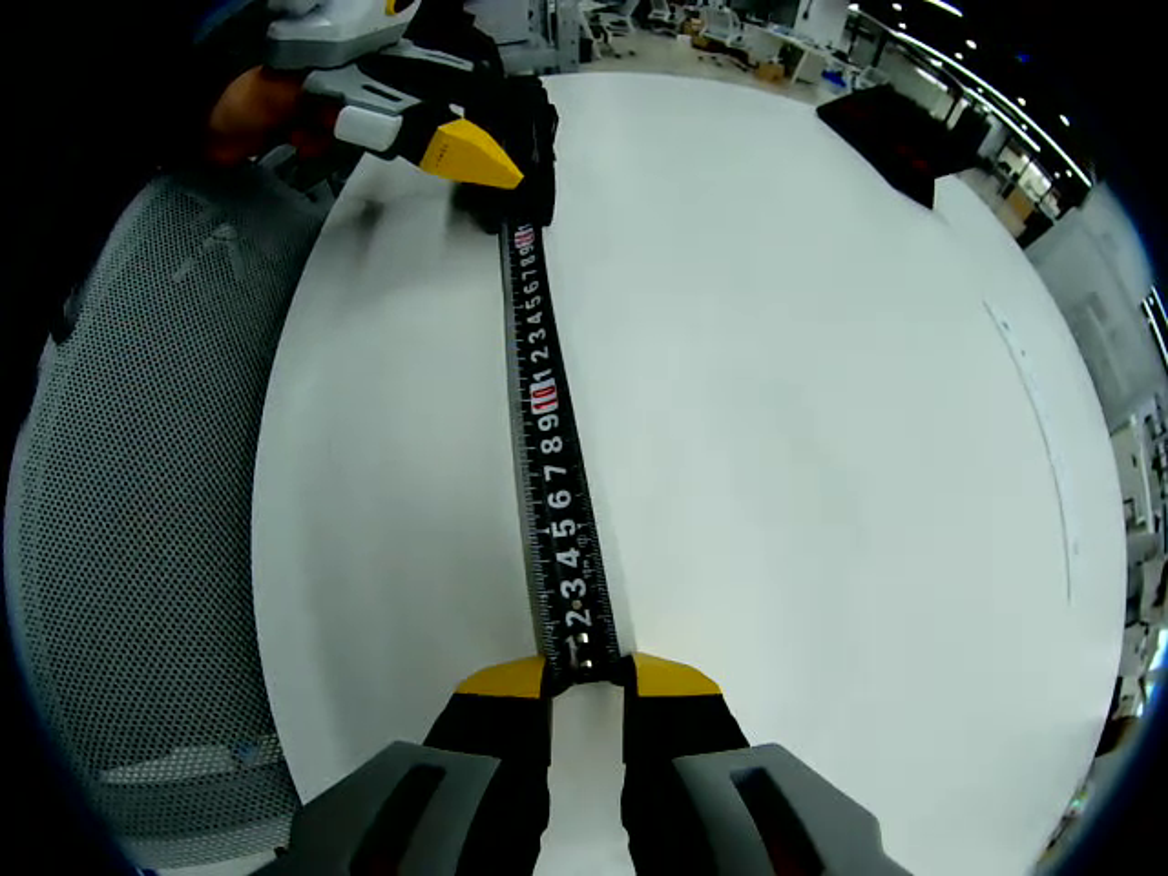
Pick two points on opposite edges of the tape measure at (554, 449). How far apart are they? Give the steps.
Real span ≈ 2.2 cm
Edge pixels: (515, 457), (580, 445)
Apparent span = √((580 − 515)² + (457 − 445)²) = 66 px
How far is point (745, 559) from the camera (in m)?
0.133
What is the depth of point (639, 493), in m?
0.140
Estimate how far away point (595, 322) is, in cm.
16.2
